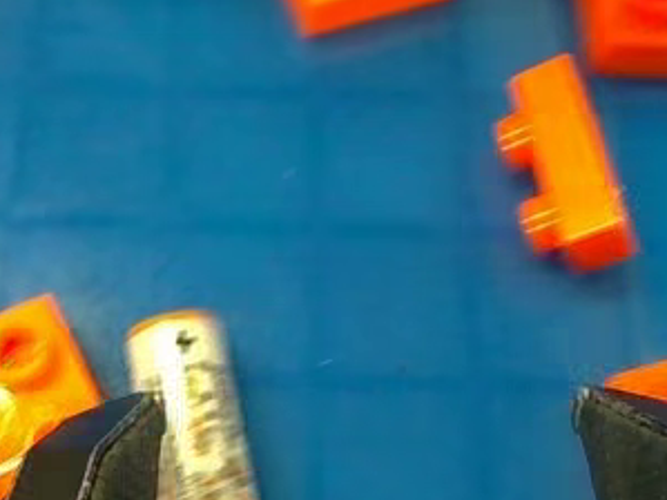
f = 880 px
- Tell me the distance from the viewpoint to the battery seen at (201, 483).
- Maybe 4.8 in.
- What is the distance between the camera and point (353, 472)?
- Roughly 5.3 in from the viewpoint.
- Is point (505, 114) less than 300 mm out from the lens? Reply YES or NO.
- YES
